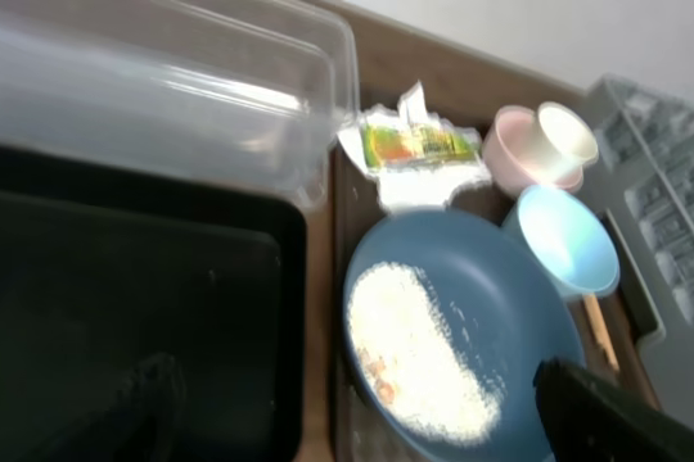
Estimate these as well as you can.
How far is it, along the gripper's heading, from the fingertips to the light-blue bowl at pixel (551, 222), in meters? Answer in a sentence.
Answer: The forward offset of the light-blue bowl at pixel (551, 222) from the gripper's fingertips along the gripper's axis is 0.337m.
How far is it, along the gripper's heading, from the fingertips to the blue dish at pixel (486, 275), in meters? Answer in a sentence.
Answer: The forward offset of the blue dish at pixel (486, 275) from the gripper's fingertips along the gripper's axis is 0.246m.
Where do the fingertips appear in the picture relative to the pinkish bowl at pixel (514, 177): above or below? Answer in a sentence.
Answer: In the picture, the fingertips are below the pinkish bowl at pixel (514, 177).
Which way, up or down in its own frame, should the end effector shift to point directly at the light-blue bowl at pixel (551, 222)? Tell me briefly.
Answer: Move the gripper down.
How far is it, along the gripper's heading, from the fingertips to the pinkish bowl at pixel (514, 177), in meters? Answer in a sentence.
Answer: The forward offset of the pinkish bowl at pixel (514, 177) from the gripper's fingertips along the gripper's axis is 0.356m.
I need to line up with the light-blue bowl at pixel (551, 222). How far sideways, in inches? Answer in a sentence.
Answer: With respect to the gripper tips, the lateral displacement of the light-blue bowl at pixel (551, 222) is 8.2in to the right.
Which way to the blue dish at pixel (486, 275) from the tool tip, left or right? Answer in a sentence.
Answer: In the photo, the blue dish at pixel (486, 275) is found to the right of the gripper.
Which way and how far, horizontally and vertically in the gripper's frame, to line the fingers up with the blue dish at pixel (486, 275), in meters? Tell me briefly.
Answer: Move the gripper 0.113m to the right and 0.126m down.
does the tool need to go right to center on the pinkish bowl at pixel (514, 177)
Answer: yes
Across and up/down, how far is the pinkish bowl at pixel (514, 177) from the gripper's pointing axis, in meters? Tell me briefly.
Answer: Go 0.166m to the right and 0.072m down.
